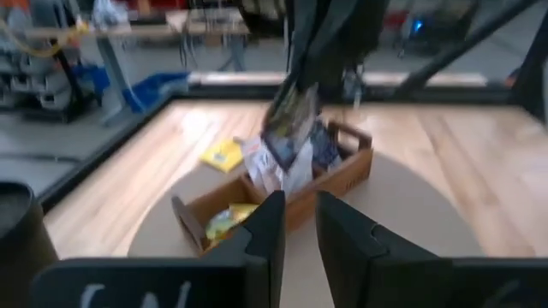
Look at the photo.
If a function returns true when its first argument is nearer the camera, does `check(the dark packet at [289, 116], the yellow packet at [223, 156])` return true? yes
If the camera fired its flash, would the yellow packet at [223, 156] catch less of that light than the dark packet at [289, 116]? yes
